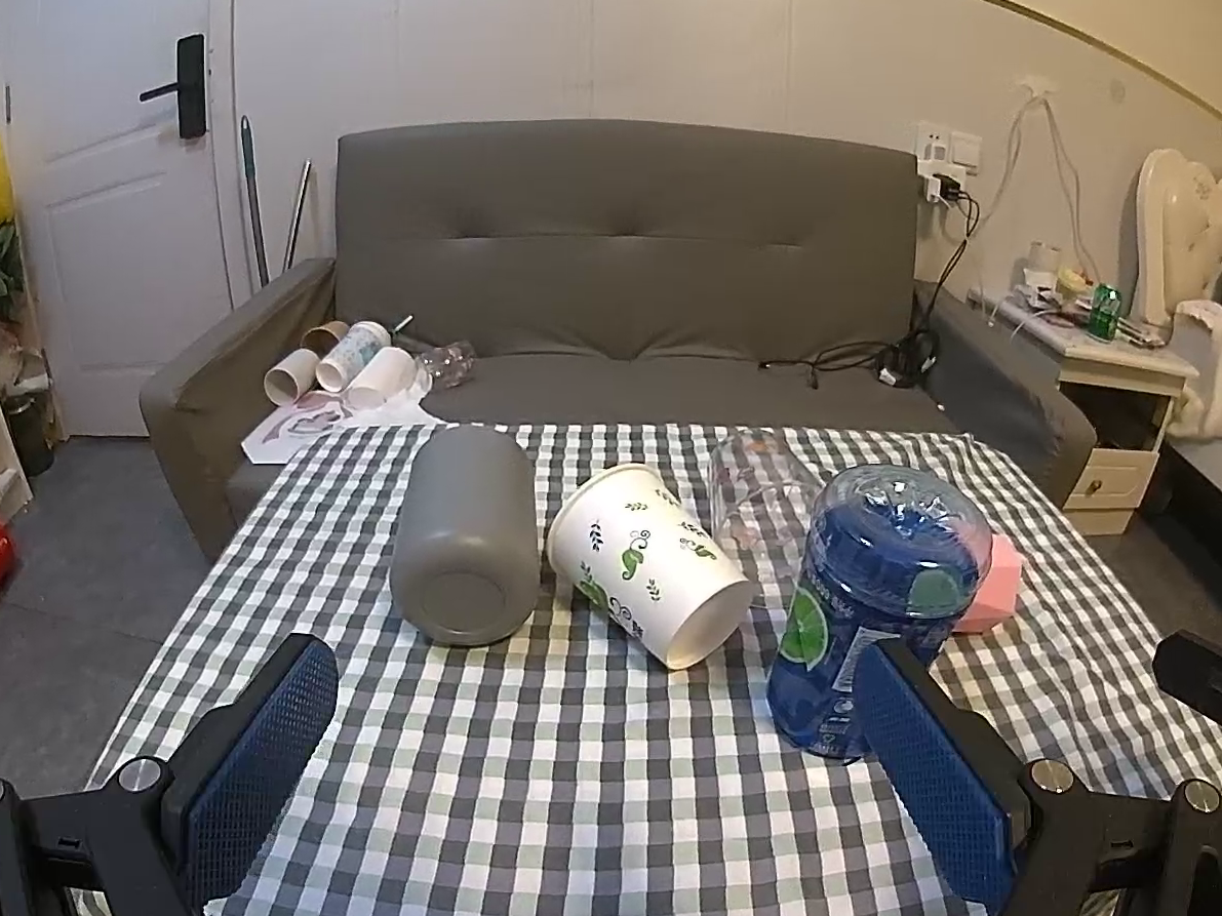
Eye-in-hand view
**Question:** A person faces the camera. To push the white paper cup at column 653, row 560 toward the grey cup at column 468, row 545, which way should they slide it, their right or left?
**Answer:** Right.

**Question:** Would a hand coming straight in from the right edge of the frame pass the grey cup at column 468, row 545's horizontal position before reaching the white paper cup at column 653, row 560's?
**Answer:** No.

